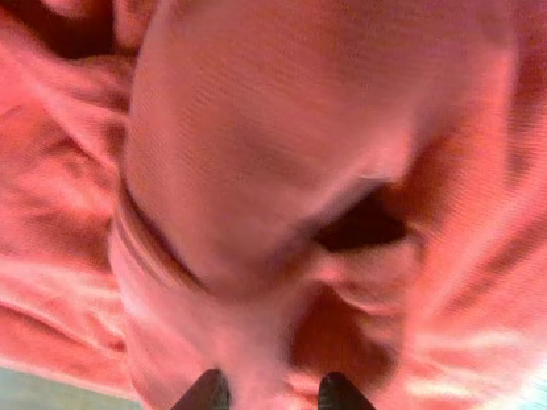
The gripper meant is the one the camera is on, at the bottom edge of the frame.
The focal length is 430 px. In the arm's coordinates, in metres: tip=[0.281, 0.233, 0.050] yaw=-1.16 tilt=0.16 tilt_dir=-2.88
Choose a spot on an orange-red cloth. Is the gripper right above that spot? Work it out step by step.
Orange-red cloth: at (405, 165)
Where the gripper would land: (272, 342)
Gap right in the image ≈ 0.028 m
Gap up in the image ≈ 0.042 m
Image right, in the arm's axes = (cos(yaw), sin(yaw)) = (cos(-1.16), sin(-1.16)) = (0.399, -0.917)
Image up, in the arm's axes = (-sin(yaw), cos(yaw)) = (0.917, 0.399)
Move = gap right × image right + gap up × image up = 0.028 × (0.399, -0.917) + 0.042 × (0.917, 0.399) = (0.050, -0.009) m
Target = tip + move = (0.281, 0.233) + (0.050, -0.009) = (0.331, 0.224) m
Length of the move = √(0.050² + (-0.009)²) = 0.051 m
Lined up (within 0.02 m)? 0.051 ≥ 0.02, so no
